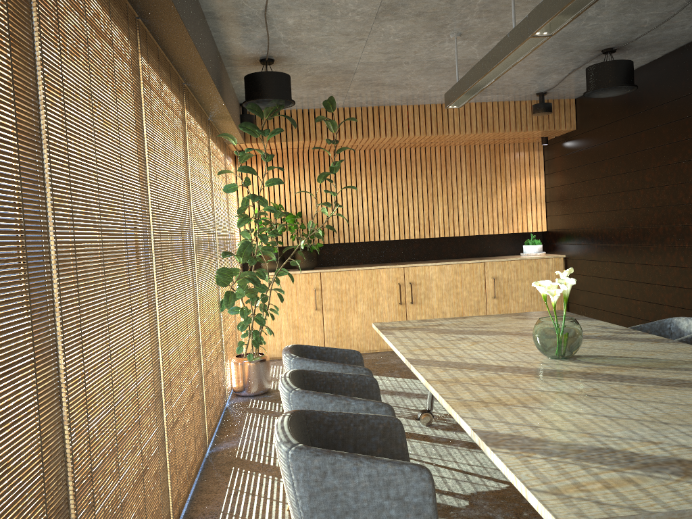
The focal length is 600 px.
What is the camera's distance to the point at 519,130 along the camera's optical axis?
8.38 meters

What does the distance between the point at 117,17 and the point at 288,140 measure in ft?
16.8

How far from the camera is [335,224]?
934 centimetres

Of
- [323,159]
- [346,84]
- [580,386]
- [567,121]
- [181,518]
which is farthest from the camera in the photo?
[323,159]

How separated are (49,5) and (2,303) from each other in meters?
1.14

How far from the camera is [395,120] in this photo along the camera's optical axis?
823cm

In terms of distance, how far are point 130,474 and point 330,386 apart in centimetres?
140

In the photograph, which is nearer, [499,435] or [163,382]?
[499,435]

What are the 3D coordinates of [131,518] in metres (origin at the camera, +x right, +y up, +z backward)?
(-0.99, -1.19, -2.76)

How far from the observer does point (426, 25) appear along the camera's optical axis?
5090 mm

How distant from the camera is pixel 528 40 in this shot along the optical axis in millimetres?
3679

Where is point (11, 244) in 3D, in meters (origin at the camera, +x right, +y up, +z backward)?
(-0.97, 0.04, -1.74)

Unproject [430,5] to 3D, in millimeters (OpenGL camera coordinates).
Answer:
(653, 1968, -4648)

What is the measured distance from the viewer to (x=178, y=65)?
174 inches

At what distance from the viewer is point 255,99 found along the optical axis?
5609 mm

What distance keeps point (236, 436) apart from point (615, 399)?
11.8 feet

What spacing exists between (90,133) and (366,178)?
7.09 m

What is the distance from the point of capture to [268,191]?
9.43 m

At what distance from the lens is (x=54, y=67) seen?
7.05 feet

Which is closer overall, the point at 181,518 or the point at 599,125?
the point at 181,518

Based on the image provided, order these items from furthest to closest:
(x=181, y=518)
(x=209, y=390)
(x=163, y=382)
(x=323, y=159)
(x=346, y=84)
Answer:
(x=323, y=159) > (x=346, y=84) > (x=209, y=390) > (x=181, y=518) > (x=163, y=382)

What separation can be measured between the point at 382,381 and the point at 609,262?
11.1 feet

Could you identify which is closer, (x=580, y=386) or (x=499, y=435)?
(x=499, y=435)
